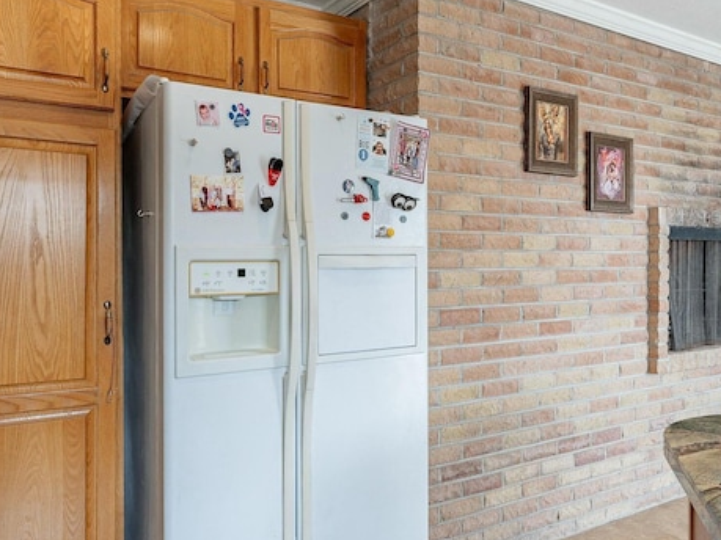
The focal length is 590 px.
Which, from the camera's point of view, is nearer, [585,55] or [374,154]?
[374,154]

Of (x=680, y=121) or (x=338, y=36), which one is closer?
(x=338, y=36)

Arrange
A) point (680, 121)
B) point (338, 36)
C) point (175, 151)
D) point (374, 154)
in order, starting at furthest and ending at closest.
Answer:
1. point (680, 121)
2. point (338, 36)
3. point (374, 154)
4. point (175, 151)

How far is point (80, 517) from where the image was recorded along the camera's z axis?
1778 millimetres

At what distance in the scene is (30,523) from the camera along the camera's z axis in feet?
5.58

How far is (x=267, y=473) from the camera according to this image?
5.71 ft

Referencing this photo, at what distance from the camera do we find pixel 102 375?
1.80 metres

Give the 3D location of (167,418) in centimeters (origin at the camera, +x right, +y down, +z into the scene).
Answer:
(-54, 41, 162)

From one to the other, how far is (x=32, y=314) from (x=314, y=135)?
39.2 inches

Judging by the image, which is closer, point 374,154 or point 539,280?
point 374,154

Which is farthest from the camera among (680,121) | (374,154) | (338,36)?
(680,121)

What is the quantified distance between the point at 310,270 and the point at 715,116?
2.96 meters

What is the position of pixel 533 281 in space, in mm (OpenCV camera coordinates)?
(775, 52, 2660)

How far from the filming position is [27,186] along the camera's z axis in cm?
169

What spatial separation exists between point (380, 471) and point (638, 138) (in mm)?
2249

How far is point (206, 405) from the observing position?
5.45 feet

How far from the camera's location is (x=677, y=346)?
11.0 feet

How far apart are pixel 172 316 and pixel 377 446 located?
0.79 metres

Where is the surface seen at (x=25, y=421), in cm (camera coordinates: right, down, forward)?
(-98, 44, 169)

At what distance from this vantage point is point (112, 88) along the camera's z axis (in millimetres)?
1805

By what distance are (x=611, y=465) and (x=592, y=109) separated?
5.81ft

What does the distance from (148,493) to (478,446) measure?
1.34 m

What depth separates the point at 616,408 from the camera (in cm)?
300
